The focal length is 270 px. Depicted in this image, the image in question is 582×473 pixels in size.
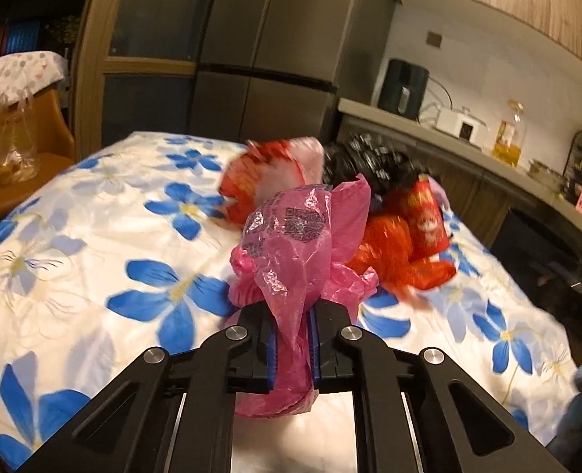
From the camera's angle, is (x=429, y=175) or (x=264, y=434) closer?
(x=264, y=434)

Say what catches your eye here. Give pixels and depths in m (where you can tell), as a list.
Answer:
- pink plastic bag [293, 236]: 0.097 m
- chair [53, 128]

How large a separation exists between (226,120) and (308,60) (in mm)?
459

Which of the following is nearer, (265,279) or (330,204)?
(265,279)

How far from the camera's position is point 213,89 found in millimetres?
1060

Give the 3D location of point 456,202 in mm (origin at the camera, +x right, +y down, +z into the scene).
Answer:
(642, -121, 891)

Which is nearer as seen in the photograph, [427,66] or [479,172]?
[479,172]

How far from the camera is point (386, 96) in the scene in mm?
1111

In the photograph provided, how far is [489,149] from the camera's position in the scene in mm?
1128

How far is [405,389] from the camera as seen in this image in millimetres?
63

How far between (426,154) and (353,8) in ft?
2.03

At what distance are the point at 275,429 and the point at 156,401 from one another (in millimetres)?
95

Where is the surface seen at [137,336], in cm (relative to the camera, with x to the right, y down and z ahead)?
(-9.1, 6.1, 13.3)

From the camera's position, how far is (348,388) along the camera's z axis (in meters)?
0.07

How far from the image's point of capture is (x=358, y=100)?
1136 millimetres

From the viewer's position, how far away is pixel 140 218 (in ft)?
0.74

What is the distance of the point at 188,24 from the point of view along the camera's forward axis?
37.12 inches

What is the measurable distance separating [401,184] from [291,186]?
0.10m
